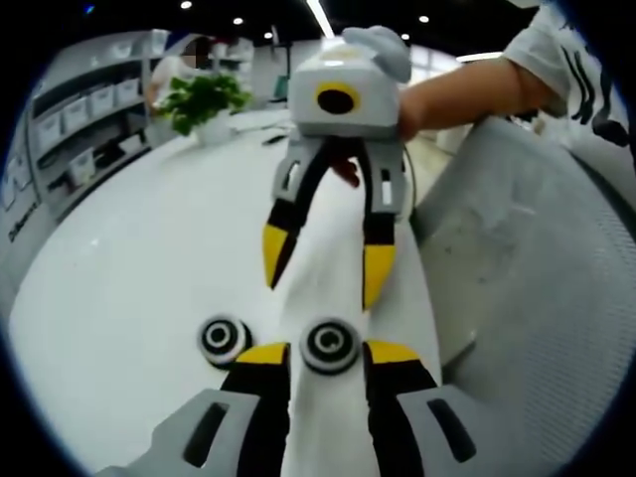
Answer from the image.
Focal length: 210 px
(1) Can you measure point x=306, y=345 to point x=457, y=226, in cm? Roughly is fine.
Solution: 22 cm
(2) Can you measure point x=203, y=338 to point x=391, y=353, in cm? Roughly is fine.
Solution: 13 cm
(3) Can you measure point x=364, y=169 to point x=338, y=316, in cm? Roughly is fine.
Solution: 12 cm
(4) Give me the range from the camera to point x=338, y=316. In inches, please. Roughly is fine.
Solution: 7 in
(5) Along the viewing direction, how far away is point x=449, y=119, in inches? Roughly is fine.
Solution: 7 in
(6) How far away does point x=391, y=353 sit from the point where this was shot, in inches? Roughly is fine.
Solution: 3 in
